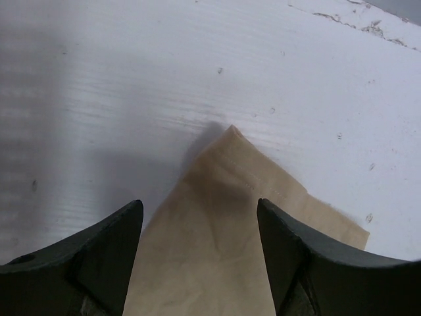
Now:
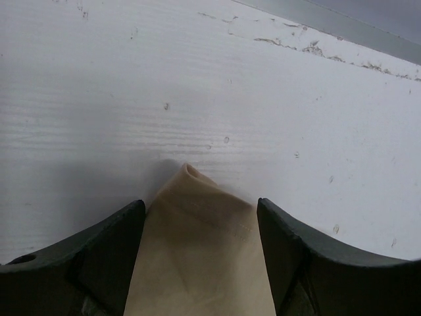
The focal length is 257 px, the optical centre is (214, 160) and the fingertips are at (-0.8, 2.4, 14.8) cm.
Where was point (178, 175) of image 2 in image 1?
[223, 135]
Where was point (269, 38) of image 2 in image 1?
[328, 14]
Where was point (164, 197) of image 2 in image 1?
[209, 153]
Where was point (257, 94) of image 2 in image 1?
[308, 69]
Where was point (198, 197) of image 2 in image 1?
[240, 159]
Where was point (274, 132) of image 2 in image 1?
[320, 110]
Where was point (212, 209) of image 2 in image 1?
[252, 172]
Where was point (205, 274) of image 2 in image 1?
[235, 232]
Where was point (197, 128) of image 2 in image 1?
[245, 95]
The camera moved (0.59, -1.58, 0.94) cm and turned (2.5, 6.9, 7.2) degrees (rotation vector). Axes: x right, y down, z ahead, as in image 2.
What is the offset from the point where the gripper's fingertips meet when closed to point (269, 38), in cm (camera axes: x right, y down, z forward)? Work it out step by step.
In image 1: (328, 14)
Lens distortion: small, but there's too little parallax to triangulate reliably
Estimated depth ≈ 17.7 cm
Right of the camera = (x - centre x) * depth / focal length = (269 - 214) * 17.7 / 257 = 3.8 cm
Down from the camera = (y - centre y) * depth / focal length = (38 - 160) * 17.7 / 257 = -8.4 cm
From the fingertips = (right, down, depth) - fingertips = (3.8, -8.4, 17.7) - (-0.8, 2.4, 14.8) = (4.6, -10.8, 2.9) cm
Between the fingers? no
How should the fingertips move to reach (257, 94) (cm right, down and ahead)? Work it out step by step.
In image 1: (308, 69)
Lens distortion: small
Corrected for the turn = (308, 69) rotated by (-2.5, -6.9, -7.2) degrees = (262, 76)
Shift in y = 76 - 94 = -18 px
Pixels from centre = 76 - 160 = -84 px
Depth = (focal length * move down - pixels from centre * move ahead) / shift = (257 * (-1.58) - (-84) * 0.94) / (-18) = (-406.06 - (-78.96)) / (-18) = -327.1 / (-18) = 18.2 cm
Right of the camera = (x - centre x) * depth / focal length = (257 - 214) * 18.2 / 257 = 3.0 cm
Down from the camera = (y - centre y) * depth / focal length = (94 - 160) * 18.2 / 257 = -4.7 cm
From the fingertips = (right, down, depth) - fingertips = (3.0, -4.7, 18.2) - (-0.8, 2.4, 14.8) = (3.8, -7.1, 3.4) cm
Between the fingers? no
